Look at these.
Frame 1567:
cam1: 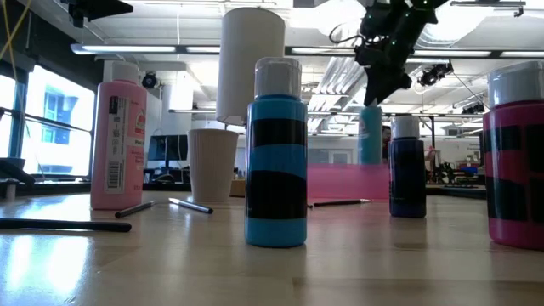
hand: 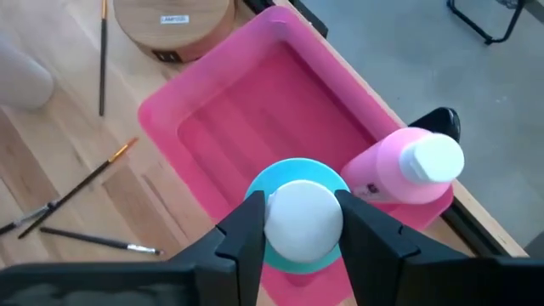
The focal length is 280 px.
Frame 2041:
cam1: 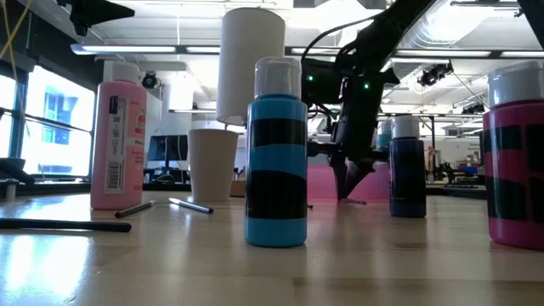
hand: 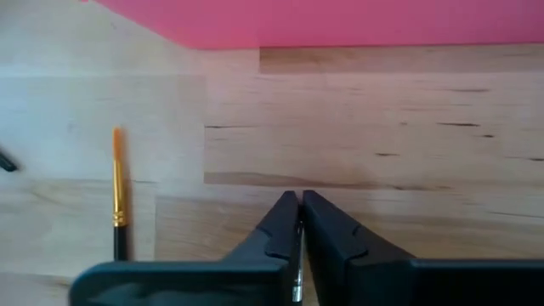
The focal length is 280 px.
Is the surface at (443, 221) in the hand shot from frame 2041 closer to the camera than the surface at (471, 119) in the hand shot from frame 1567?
Yes.

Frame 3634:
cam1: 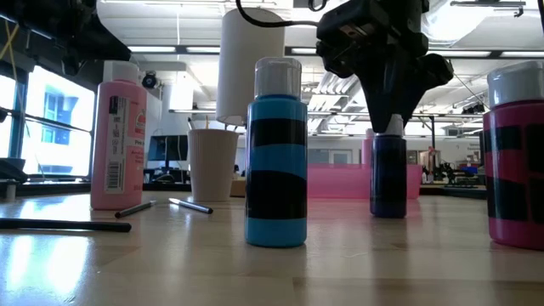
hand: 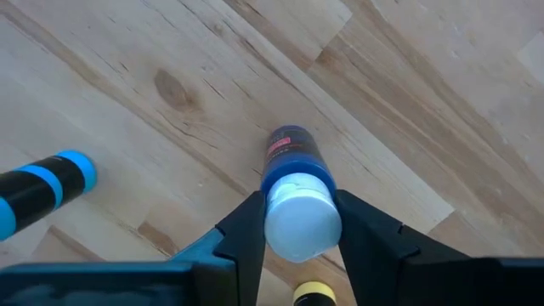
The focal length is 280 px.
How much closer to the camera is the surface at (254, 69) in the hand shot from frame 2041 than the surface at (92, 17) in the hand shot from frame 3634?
59 mm.

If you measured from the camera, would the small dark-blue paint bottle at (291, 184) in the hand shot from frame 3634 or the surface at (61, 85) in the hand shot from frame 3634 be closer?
The small dark-blue paint bottle at (291, 184) in the hand shot from frame 3634.

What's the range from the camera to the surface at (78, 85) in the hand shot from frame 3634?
187 mm.

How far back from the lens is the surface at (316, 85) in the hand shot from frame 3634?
177 mm.

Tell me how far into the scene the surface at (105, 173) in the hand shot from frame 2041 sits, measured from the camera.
121 mm.

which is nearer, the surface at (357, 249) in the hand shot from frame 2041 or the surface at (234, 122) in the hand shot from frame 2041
The surface at (357, 249) in the hand shot from frame 2041.

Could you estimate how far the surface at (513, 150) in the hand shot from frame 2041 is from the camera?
103 mm.

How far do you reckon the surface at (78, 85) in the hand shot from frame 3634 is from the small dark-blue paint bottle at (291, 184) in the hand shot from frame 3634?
175 mm.

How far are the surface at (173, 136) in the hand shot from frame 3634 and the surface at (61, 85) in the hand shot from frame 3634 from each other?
83 mm.

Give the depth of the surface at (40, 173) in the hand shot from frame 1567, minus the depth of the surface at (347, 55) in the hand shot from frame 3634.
152 mm.

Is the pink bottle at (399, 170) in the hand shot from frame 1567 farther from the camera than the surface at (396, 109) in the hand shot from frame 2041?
Yes.

